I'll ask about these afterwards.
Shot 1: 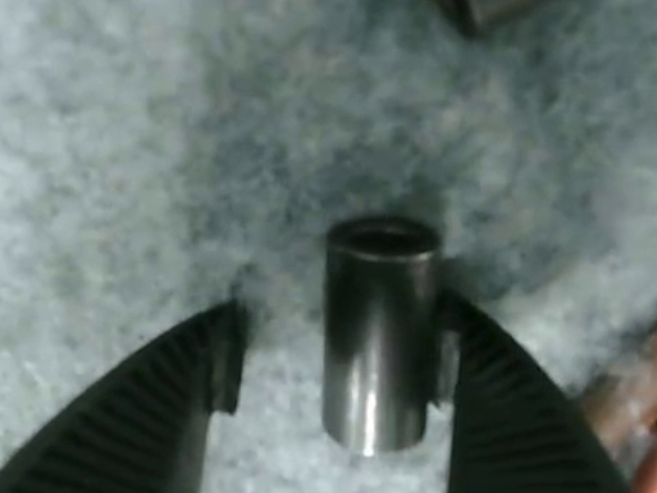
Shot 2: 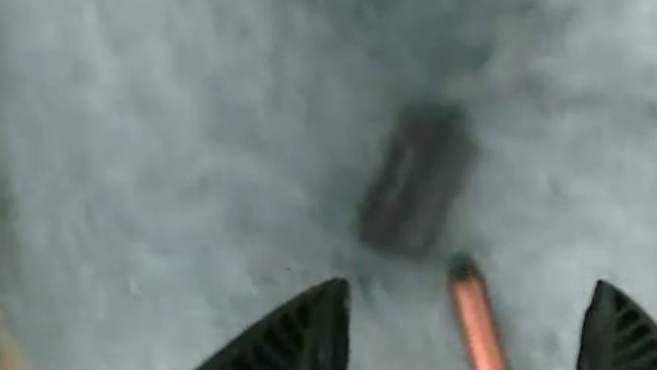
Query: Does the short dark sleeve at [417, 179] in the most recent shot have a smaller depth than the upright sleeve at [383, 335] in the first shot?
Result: Nope
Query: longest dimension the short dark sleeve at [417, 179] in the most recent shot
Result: 41 mm
